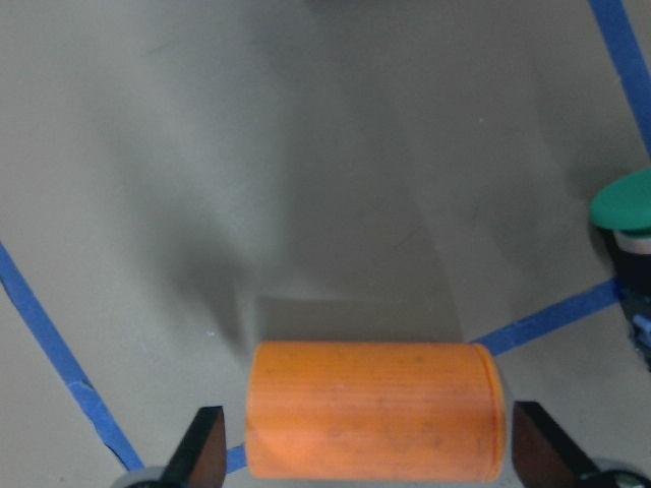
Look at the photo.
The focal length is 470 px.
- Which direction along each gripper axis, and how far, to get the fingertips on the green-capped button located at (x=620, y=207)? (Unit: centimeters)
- Right 8.2 cm; up 7.0 cm; forward 0.0 cm.
